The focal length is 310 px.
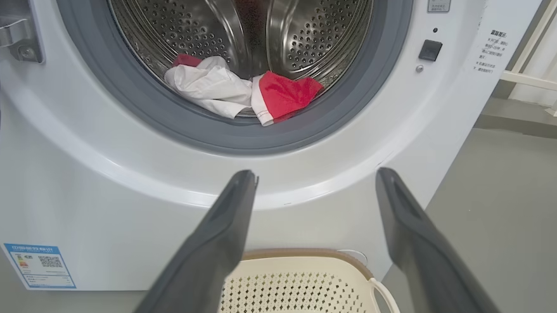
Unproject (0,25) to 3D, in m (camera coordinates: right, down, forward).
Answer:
(-0.212, -0.101, 0.249)

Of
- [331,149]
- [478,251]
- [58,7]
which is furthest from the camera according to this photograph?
[478,251]

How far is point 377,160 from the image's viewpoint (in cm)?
42.1

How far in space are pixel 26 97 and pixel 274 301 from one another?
0.465 meters

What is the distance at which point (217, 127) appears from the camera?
1.342 ft

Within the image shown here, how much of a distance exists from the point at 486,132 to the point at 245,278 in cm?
140.7

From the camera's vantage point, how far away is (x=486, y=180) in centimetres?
109.8

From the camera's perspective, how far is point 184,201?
438 mm

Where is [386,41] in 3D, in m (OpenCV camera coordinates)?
(0.120, -0.128, 0.331)

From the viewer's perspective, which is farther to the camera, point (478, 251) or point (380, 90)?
point (478, 251)

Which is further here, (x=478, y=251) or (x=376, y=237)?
(x=478, y=251)

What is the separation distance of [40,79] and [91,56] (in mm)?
59

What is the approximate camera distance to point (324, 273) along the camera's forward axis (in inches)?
20.86

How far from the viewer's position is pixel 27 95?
1.109 feet

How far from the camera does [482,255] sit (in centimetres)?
79.1

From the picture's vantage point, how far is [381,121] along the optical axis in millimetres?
395

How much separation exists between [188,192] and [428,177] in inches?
13.24

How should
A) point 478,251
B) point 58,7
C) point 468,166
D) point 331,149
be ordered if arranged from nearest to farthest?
1. point 58,7
2. point 331,149
3. point 478,251
4. point 468,166

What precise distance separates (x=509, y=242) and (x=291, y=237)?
773 millimetres

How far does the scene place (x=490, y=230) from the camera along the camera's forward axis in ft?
2.912

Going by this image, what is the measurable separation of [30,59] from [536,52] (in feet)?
5.827

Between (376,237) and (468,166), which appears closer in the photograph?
(376,237)

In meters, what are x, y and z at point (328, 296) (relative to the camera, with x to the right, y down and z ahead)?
(0.090, 0.251, 0.553)
